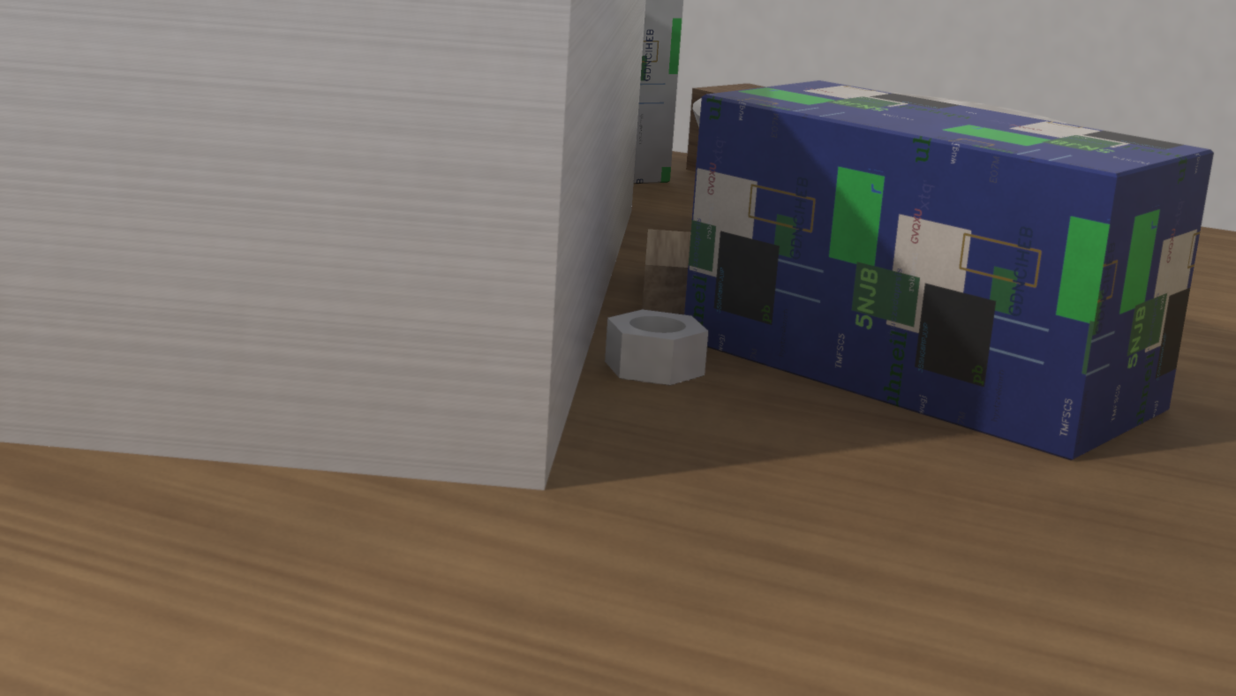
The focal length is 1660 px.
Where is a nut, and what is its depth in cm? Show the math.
Location: (656, 347)
Endpoints: (606, 343), (706, 351)
Span in the image = √((706 - 606)² + (351 - 343)²) = 100 px
True span ≈ 2.8 cm
Depth = focal length × true span / span in the image = 1660 × 2.8 / 100 = 46.5 cm
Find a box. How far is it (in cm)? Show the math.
Location: (947, 257)
Endpoints: (691, 225), (1185, 312)
Span in the image = √((1185 - 691)² + (312 - 225)²) = 502 px
True span ≈ 14.2 cm
Depth = focal length × true span / span in the image = 1660 × 14.2 / 502 = 47.0 cm
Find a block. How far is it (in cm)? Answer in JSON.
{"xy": [666, 271], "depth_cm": 53.3}
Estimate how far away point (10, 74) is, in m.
0.370
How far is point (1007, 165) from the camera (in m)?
0.426
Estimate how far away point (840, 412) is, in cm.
45.5
